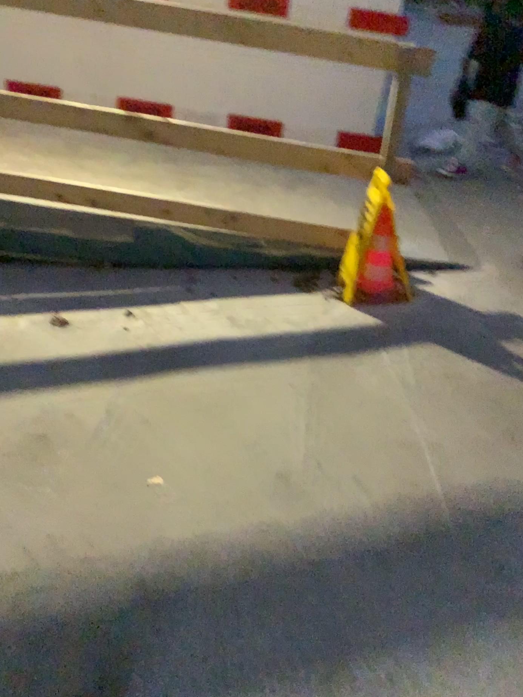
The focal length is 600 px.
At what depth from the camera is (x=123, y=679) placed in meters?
1.45

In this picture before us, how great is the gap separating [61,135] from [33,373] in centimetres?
240

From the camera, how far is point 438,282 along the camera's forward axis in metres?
3.25

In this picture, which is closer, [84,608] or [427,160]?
[84,608]

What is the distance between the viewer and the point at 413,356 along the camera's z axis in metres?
2.61

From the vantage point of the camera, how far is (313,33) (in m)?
2.88

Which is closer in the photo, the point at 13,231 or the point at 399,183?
the point at 13,231

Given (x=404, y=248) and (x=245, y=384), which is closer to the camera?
(x=245, y=384)

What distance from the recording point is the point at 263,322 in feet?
9.56

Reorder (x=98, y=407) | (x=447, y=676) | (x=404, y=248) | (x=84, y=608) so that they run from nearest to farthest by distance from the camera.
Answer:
(x=447, y=676) → (x=84, y=608) → (x=98, y=407) → (x=404, y=248)

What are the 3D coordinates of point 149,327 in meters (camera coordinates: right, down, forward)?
(-0.54, -0.10, 2.85)

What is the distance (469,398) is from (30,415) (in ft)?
5.62

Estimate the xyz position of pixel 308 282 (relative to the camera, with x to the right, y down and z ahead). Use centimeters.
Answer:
(26, -36, 329)

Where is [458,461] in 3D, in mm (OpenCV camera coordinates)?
(666, 381, 2028)

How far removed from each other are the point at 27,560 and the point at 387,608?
1015 millimetres

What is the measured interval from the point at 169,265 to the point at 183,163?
1188 mm

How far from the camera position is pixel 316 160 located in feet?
10.5

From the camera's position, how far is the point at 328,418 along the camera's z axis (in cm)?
224

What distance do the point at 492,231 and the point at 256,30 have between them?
2064 mm

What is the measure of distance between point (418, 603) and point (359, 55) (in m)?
2.49

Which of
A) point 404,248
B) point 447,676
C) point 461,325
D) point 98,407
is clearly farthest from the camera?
point 404,248

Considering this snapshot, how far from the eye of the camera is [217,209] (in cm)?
334

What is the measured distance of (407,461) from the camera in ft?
6.67
